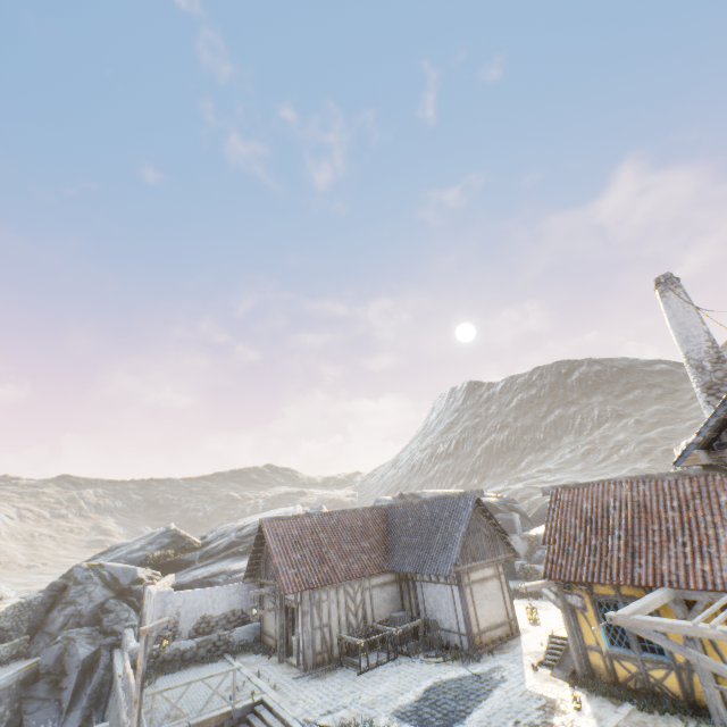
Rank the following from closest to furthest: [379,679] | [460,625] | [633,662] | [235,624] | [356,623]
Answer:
[633,662] → [379,679] → [460,625] → [356,623] → [235,624]

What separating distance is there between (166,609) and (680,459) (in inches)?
875

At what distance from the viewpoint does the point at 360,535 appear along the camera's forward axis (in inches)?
777

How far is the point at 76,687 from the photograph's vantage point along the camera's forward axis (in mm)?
19641

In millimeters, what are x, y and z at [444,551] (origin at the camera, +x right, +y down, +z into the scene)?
(3563, 8247, 15945)

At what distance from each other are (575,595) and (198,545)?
34025 mm

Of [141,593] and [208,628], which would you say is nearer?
[208,628]

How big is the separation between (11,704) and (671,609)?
2986cm

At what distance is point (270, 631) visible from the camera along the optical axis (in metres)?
18.0

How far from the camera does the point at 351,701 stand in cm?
1206

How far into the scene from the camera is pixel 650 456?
60.2 metres

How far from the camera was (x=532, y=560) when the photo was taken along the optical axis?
86.1 feet

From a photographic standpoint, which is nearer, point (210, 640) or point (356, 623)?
point (356, 623)

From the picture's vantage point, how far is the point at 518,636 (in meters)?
15.9

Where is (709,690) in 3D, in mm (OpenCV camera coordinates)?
(8519, 8044, 8953)

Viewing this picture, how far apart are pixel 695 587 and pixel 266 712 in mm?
13640

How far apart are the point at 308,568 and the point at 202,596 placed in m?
6.96

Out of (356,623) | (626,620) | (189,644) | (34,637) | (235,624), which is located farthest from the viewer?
(34,637)

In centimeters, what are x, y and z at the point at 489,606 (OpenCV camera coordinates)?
(543, 1048, 1571)

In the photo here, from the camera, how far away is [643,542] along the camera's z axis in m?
11.1

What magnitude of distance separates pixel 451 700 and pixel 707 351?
1355 centimetres

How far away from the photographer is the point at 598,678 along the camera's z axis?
11.1 metres
